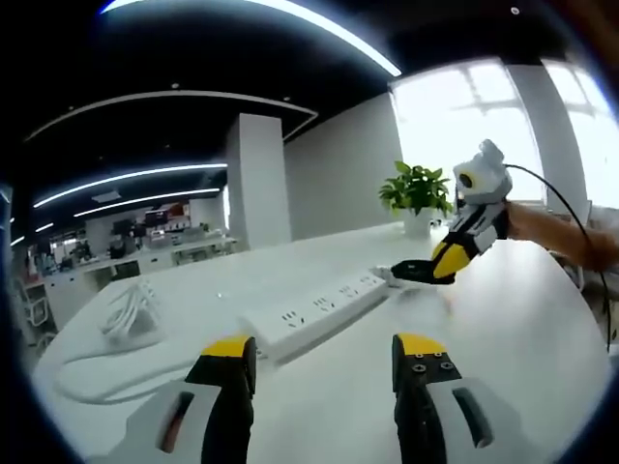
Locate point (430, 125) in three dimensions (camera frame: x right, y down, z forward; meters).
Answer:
(1.317, -1.382, 1.849)

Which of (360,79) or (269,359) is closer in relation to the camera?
(269,359)

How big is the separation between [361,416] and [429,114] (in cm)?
269.6

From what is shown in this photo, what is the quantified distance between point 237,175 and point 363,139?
1.87 meters

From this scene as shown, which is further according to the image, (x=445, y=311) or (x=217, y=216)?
(x=217, y=216)

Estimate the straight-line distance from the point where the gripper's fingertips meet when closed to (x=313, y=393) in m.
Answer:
0.07

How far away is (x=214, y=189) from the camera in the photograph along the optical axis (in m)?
4.51

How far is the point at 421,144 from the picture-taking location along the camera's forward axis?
2.01 metres

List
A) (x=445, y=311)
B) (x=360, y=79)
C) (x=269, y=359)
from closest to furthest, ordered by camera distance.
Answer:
(x=269, y=359) → (x=445, y=311) → (x=360, y=79)

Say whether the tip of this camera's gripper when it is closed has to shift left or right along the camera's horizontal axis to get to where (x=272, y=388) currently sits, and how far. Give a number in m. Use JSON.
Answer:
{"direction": "left", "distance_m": 0.037}

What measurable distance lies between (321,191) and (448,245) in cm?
317.1

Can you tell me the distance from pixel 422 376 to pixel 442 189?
1.02 m

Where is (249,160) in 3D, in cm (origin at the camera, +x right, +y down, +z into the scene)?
(-100.4, -117.5, 265.7)

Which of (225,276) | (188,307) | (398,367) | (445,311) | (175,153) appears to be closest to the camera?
(398,367)

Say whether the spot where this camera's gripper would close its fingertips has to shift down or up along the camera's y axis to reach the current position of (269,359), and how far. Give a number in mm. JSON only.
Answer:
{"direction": "down", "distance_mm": 63}

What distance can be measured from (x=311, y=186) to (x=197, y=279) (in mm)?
3146

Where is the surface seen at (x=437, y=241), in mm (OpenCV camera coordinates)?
(444, -5, 674)

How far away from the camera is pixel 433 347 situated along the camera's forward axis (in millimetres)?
79

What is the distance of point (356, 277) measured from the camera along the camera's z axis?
0.969 feet

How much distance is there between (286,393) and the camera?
0.428ft

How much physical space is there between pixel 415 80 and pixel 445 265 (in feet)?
9.21

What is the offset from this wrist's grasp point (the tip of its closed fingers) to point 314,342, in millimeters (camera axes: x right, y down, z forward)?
(-2, 57, 77)

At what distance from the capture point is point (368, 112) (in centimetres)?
238.0

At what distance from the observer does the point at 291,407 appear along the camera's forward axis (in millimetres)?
115

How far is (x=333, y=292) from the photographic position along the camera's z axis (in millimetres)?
258

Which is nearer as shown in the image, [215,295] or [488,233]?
[488,233]

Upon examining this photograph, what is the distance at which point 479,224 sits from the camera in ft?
0.67
